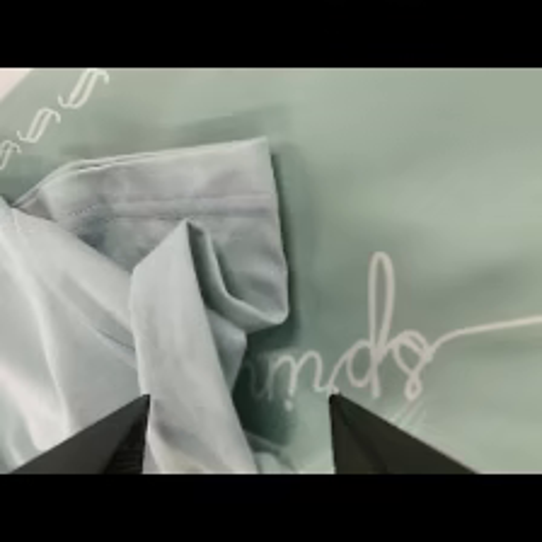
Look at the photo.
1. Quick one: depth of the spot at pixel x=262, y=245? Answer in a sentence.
The spot at pixel x=262, y=245 has a depth from the camera of 17.8 cm.
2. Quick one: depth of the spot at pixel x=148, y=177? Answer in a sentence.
The spot at pixel x=148, y=177 has a depth from the camera of 20.1 cm.
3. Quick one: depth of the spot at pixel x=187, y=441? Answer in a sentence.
The spot at pixel x=187, y=441 has a depth from the camera of 17.5 cm.
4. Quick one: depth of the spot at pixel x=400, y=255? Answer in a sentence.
The spot at pixel x=400, y=255 has a depth from the camera of 15.1 cm.
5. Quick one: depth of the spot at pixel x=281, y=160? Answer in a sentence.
The spot at pixel x=281, y=160 has a depth from the camera of 16.5 cm.
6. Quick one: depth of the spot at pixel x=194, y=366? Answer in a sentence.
The spot at pixel x=194, y=366 has a depth from the camera of 16.9 cm.
